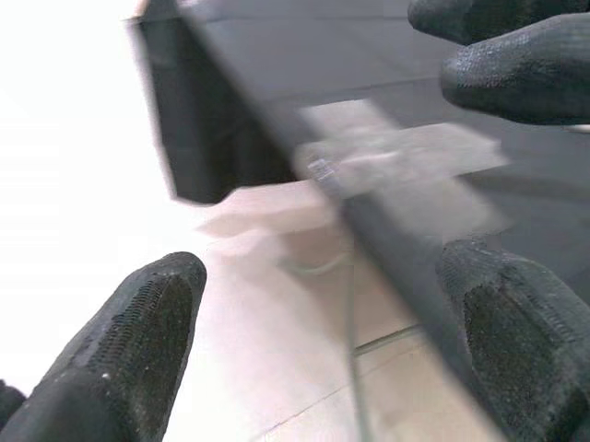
[INFO] depth difference (pixel (363, 401) farther than pixel (155, 283)): 0.69 m
[INFO] depth difference (pixel (382, 407) farther than pixel (393, 229)): 0.55 m
[INFO] depth difference (pixel (275, 428) farther than pixel (197, 286)): 0.63 m
[INFO] pixel (566, 86) z-depth: 0.09 m
